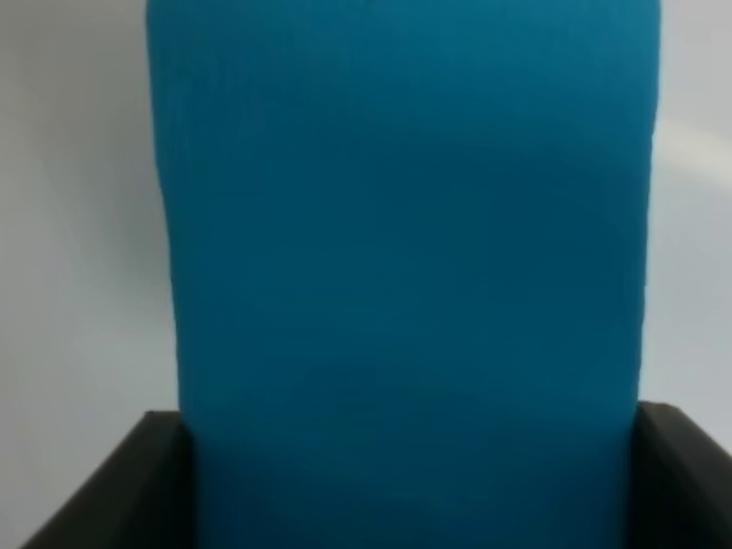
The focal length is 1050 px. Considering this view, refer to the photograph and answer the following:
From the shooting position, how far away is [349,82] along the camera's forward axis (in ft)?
0.358

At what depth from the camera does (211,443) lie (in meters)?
0.118

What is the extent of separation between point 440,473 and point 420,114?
0.040 metres

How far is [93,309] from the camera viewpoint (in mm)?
243

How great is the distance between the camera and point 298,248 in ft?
0.372

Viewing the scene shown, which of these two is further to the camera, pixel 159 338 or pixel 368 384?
pixel 159 338

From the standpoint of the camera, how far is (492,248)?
11.4 centimetres

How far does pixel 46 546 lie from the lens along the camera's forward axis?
0.323 feet

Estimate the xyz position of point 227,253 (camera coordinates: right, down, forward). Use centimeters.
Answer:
(-1.5, -0.2, 11.3)

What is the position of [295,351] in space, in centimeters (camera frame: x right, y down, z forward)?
(-0.8, 0.8, 11.6)

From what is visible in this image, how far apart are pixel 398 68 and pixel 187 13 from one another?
2.2cm

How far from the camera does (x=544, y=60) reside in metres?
0.109

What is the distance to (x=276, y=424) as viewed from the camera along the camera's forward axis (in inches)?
4.63

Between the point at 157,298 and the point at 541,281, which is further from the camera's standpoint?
the point at 157,298

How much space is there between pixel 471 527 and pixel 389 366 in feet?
0.069

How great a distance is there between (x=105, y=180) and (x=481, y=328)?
146mm

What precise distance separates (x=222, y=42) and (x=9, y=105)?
0.147 meters

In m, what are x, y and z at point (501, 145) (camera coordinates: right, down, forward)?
(0.014, -0.014, 0.111)

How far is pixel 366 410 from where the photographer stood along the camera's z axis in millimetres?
117

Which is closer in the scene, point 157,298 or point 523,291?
point 523,291

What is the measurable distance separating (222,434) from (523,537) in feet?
0.119
